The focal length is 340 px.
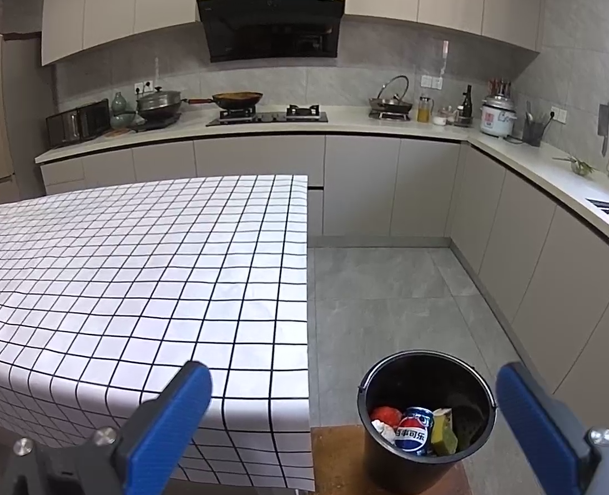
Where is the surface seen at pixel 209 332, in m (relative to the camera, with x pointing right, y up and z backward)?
(-0.116, -0.099, -0.387)

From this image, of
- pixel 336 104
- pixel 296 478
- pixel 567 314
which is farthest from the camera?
pixel 336 104

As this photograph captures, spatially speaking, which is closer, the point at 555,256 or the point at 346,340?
the point at 555,256

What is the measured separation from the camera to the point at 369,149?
190.0 cm

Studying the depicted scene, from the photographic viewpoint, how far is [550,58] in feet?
5.027

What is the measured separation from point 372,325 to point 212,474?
53.00 inches

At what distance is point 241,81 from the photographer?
2201 mm

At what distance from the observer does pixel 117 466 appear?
6.7 centimetres

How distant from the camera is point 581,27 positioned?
45.74 inches

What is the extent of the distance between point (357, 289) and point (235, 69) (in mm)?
1726

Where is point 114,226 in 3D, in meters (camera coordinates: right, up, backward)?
(-0.408, 0.048, -0.644)

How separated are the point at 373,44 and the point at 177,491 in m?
2.662

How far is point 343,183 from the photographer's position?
6.634ft

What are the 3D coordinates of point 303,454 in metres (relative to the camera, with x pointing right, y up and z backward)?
(-0.007, -0.218, -0.312)

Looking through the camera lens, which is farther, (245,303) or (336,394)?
(336,394)

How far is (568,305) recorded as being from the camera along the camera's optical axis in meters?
0.991

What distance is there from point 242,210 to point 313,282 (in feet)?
4.262

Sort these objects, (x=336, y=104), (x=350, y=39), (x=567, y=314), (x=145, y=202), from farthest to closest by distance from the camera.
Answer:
(x=336, y=104), (x=350, y=39), (x=567, y=314), (x=145, y=202)

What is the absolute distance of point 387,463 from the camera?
0.491m

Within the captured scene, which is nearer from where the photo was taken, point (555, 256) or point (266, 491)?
point (266, 491)

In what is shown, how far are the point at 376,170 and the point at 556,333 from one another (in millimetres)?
1349

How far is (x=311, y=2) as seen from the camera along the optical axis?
165.6 cm

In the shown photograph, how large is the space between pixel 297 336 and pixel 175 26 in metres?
2.211
